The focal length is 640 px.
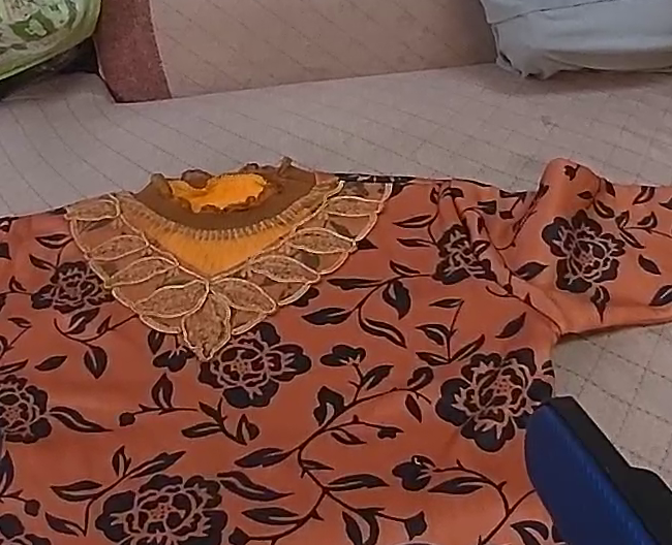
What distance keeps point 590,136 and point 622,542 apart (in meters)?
0.56

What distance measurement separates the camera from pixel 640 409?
353mm

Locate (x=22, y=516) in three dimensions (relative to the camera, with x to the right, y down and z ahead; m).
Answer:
(-0.171, 0.143, 0.308)

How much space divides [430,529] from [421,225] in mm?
257

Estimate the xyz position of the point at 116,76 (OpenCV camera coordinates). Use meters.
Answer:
(-0.271, -0.242, 0.728)

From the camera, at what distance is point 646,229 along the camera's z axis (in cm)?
46.0

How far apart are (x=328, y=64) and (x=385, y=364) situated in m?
0.45

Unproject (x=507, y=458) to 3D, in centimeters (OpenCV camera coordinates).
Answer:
(9.3, 10.1, 32.4)

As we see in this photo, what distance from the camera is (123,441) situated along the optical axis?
0.35 metres

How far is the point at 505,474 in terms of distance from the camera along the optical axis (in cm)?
31.3

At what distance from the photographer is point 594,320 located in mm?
385

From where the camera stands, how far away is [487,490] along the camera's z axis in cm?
30.5

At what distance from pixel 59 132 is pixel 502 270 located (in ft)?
1.72

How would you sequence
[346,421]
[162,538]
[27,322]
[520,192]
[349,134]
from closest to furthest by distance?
[162,538] → [346,421] → [27,322] → [520,192] → [349,134]

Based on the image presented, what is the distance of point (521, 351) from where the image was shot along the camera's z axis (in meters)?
0.37

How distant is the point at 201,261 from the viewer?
47.9 centimetres

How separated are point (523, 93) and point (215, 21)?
362mm

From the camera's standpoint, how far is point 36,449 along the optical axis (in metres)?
0.34

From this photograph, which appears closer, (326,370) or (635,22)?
(326,370)

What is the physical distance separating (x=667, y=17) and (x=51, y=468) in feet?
2.29

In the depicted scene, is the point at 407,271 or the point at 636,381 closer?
the point at 636,381

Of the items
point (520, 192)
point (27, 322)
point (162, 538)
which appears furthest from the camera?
point (520, 192)

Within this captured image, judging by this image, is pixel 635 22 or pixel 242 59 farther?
pixel 242 59
